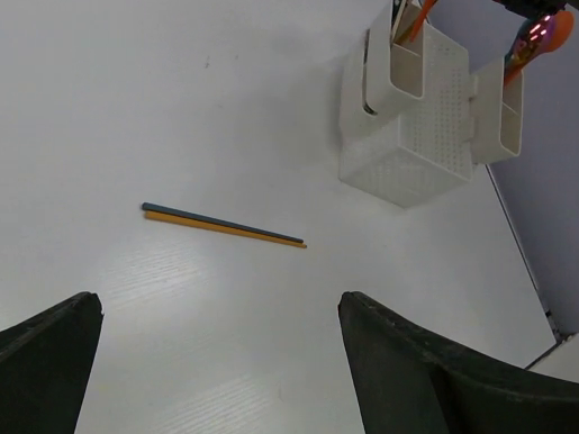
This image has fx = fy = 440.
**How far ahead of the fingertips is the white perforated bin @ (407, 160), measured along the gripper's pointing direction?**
~12.0 in

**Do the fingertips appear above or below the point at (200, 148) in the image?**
below

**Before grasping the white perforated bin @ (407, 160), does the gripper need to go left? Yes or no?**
no

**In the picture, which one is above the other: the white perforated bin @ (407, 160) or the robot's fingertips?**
the white perforated bin @ (407, 160)

